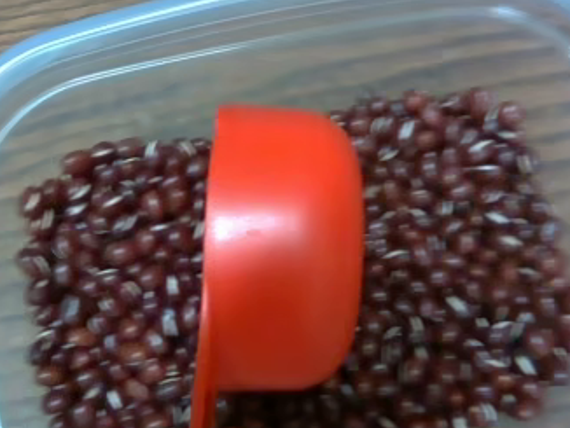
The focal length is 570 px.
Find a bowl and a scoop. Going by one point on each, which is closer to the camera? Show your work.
Bowl: pixel (450, 21), depth ≈ 19.7 cm
Scoop: pixel (282, 229), depth ≈ 9.5 cm
Comparison: 9.5 < 19.7
Closer: scoop
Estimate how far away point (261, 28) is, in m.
0.200
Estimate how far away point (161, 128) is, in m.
0.195
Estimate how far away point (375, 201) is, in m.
0.158
